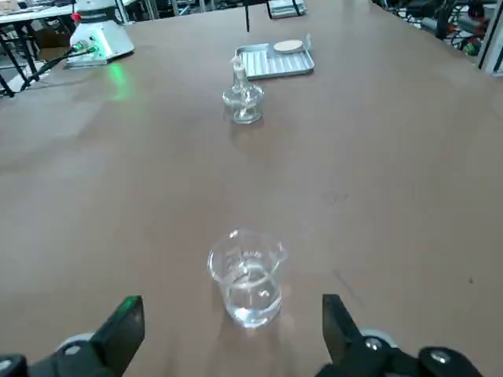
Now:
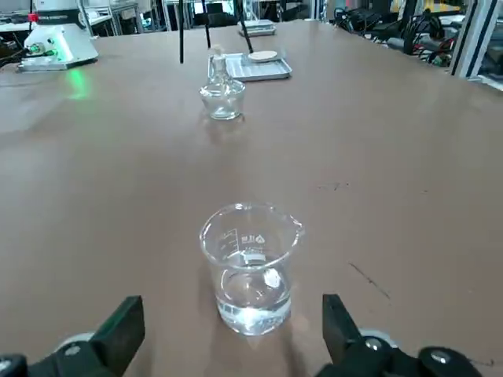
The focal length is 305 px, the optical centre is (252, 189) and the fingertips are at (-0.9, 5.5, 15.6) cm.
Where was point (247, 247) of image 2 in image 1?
[248, 260]
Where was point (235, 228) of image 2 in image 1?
[238, 246]
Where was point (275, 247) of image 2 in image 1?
[268, 263]
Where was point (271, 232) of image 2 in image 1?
[265, 251]
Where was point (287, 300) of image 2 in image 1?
[276, 302]
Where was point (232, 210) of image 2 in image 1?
[227, 239]
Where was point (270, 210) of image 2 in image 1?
[263, 237]
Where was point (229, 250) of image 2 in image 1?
[235, 261]
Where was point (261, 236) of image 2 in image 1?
[258, 253]
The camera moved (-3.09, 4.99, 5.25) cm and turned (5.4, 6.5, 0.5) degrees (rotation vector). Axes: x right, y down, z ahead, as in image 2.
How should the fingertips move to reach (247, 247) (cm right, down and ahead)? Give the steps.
In image 1: (248, 260)
Lens distortion: small
With the camera's turn undone = (248, 260) rotated by (-5.4, -6.5, -0.5) degrees = (213, 292)
Shift in y = 292 - 247 = 45 px
Pixels from centre = 292 - 189 = 103 px
Depth = (focal length * move down - pixels from centre * move ahead) / shift = (305 * 4.99 - 103 * 5.25) / 45 = (1521.95 - 540.75) / 45 = 981.2 / 45 = 21.8 cm
Right of the camera = (x - centre x) * depth / focal length = (247 - 252) * 21.8 / 305 = -0.4 cm
Down from the camera = (y - centre y) * depth / focal length = (247 - 189) * 21.8 / 305 = 4.1 cm
From the fingertips = (right, down, depth) - fingertips = (-0.4, 4.1, 21.8) - (-0.9, 5.5, 15.6) = (0.5, -1.4, 6.2) cm
Would the fingertips close on that exact spot? no
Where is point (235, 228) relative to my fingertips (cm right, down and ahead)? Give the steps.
In image 1: (238, 246)
Lens distortion: small
With the camera's turn undone = (238, 246) rotated by (-5.4, -6.5, -0.5) degrees = (203, 278)
Shift in y = 278 - 228 = 50 px
Pixels from centre = 278 - 189 = 89 px
Depth = (focal length * move down - pixels from centre * move ahead) / shift = (305 * 4.99 - 89 * 5.25) / 50 = (1521.95 - 467.25) / 50 = 1054.7 / 50 = 21.1 cm
Right of the camera = (x - centre x) * depth / focal length = (235 - 252) * 21.1 / 305 = -1.2 cm
Down from the camera = (y - centre y) * depth / focal length = (228 - 189) * 21.1 / 305 = 2.7 cm
From the fingertips = (right, down, depth) - fingertips = (-1.2, 2.7, 21.1) - (-0.9, 5.5, 15.6) = (-0.3, -2.8, 5.5) cm
Would the fingertips close on that exact spot? no
